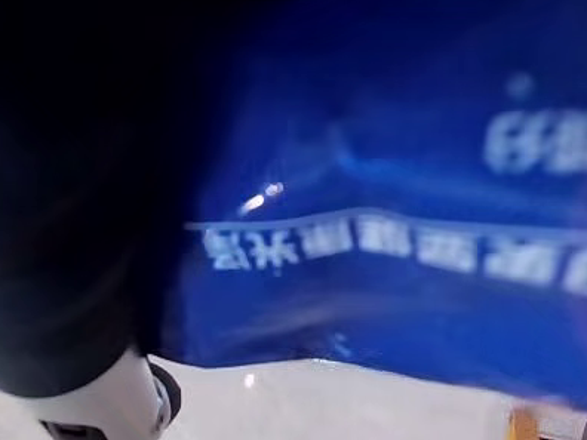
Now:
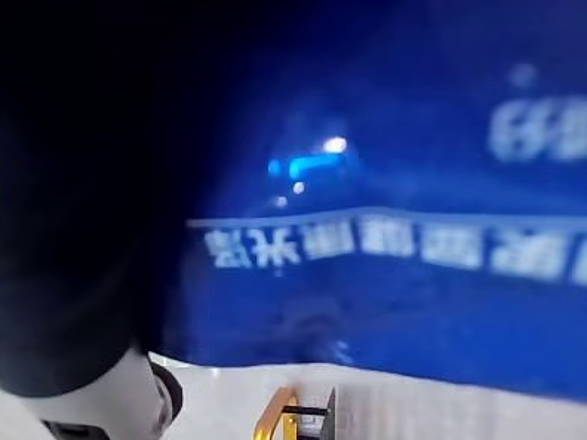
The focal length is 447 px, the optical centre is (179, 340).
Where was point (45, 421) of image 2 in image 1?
on the gripper
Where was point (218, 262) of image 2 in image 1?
moved
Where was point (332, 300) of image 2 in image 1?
on the gripper
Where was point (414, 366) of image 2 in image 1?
on the gripper
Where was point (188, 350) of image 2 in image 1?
on the gripper
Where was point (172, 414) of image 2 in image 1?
on the gripper
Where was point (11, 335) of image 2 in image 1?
on the gripper
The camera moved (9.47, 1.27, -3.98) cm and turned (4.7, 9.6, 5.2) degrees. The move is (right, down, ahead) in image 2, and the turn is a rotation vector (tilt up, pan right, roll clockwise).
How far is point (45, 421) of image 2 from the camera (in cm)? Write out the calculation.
Same point in image 1: it moves with the camera, so can't triangulate
Depth ≈ 8.9 cm
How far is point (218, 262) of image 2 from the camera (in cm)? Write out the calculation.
Same point in image 1: it moved, so can't triangulate
Depth ≈ 7.1 cm
